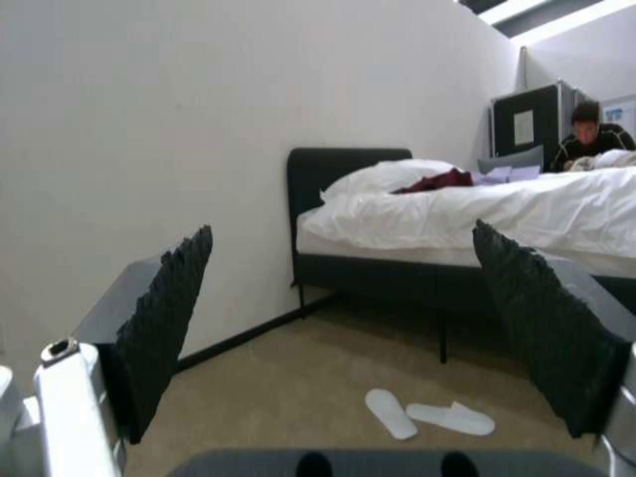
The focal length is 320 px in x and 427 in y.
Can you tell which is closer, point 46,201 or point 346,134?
point 46,201

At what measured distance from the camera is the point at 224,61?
5.810ft

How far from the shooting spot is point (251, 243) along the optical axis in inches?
74.95

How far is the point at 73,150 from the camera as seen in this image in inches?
52.37

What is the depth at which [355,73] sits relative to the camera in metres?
2.491

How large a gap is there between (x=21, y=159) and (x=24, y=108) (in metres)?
0.149

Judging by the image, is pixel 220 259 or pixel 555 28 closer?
pixel 220 259

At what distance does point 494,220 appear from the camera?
3.832ft

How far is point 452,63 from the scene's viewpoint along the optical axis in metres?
3.572

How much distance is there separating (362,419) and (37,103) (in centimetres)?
154.3

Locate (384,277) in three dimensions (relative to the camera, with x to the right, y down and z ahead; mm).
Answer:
(327, 142, 1592)

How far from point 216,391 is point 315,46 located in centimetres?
175.6

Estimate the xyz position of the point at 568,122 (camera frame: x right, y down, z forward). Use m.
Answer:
(3.073, -1.081, 3.925)

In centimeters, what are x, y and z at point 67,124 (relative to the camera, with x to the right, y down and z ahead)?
(-103.9, -35.9, 131.6)

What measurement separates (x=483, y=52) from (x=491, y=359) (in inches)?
151.73

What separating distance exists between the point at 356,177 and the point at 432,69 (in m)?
1.878

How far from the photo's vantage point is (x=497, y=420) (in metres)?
1.048

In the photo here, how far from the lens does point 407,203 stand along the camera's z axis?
4.885 feet

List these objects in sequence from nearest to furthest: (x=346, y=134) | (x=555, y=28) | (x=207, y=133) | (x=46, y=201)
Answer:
(x=46, y=201), (x=207, y=133), (x=346, y=134), (x=555, y=28)

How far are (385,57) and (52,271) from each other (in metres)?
2.547

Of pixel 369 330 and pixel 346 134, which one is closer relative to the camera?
pixel 369 330

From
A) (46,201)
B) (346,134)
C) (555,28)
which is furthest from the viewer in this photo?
(555,28)

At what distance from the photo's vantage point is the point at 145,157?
151.5cm
